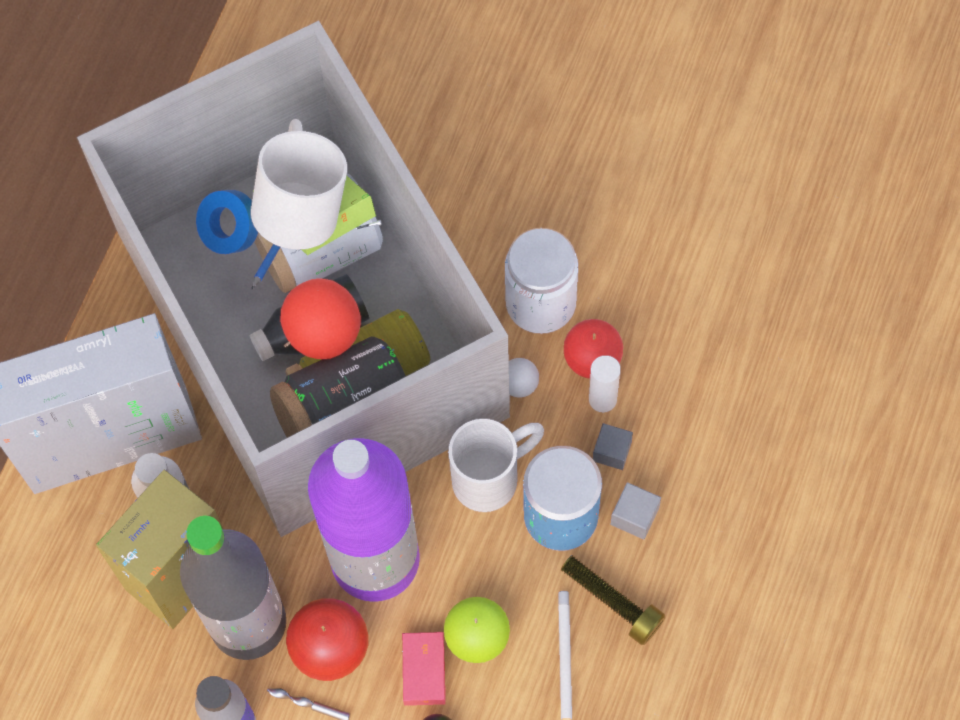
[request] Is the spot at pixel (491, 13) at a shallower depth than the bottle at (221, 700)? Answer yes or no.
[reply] no
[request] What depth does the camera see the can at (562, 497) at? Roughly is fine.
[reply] Maybe 2.0 m.
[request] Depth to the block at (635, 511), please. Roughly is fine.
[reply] Somewhere near 2.1 m.
